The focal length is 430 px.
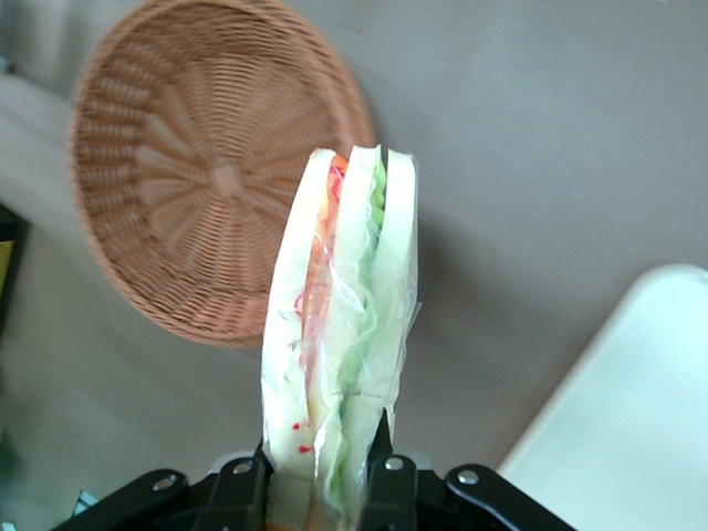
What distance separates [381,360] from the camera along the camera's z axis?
5.18 inches

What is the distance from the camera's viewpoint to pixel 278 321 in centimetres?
13.4

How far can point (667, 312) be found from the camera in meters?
0.33

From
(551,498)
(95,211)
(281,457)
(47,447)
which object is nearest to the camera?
(281,457)

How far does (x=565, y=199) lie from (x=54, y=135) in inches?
20.33

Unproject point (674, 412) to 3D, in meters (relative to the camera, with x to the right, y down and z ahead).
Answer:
(0.253, 0.112, 0.340)

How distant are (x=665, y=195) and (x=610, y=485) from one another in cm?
24.5

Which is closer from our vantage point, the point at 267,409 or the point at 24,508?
the point at 267,409

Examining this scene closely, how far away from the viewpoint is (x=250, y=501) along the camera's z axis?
9.4 cm

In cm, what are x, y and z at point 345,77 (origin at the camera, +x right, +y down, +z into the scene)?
(-0.8, -13.9, 30.7)

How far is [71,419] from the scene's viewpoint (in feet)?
1.78

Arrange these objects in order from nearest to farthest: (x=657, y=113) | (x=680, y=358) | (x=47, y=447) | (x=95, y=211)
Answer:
(x=657, y=113) → (x=680, y=358) → (x=95, y=211) → (x=47, y=447)

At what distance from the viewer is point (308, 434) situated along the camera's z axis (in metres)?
0.12

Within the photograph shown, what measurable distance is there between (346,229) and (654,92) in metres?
0.29

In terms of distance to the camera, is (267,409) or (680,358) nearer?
(267,409)

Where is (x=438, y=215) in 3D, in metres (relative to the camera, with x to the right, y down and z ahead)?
(0.069, -0.048, 0.365)

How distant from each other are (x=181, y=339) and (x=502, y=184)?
1.190ft

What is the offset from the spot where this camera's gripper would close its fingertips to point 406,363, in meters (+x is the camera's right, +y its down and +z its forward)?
(0.058, 0.033, 0.236)

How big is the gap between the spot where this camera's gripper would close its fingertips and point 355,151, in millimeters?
105

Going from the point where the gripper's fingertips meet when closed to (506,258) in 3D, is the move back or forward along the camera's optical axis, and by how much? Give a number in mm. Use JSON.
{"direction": "forward", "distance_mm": 193}

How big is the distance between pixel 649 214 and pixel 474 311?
15.1 cm

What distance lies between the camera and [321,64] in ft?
1.03

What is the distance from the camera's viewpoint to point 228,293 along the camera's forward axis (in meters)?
0.42

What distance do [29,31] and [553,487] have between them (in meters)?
0.68

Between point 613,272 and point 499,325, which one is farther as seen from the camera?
point 499,325

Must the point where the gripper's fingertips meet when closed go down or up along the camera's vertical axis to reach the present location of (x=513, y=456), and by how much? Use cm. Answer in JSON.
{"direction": "down", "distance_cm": 11.3}

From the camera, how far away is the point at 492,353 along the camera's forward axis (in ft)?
1.23
